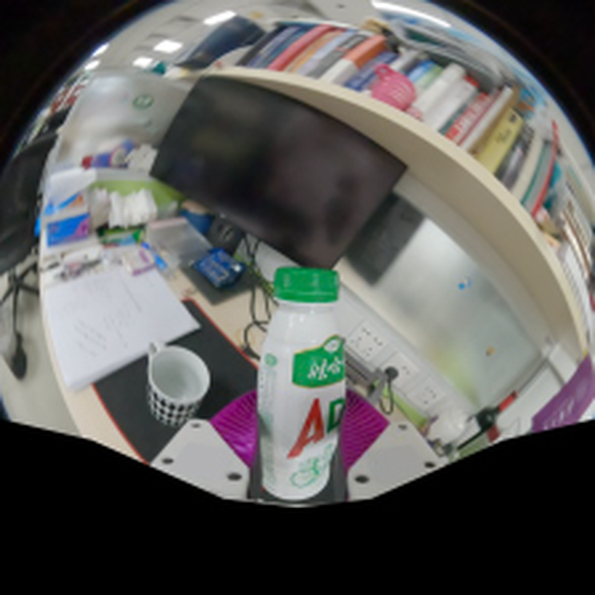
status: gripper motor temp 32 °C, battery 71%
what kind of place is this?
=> a cluttered office desk
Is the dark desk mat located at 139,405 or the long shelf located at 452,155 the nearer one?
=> the long shelf
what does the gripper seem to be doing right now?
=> it seems to be holding a white bottle with a green cap above a desk.
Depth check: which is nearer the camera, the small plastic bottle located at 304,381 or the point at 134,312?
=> the small plastic bottle located at 304,381
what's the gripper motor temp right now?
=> 32 °C
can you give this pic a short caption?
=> gripper and drink bottle at a messy workspace
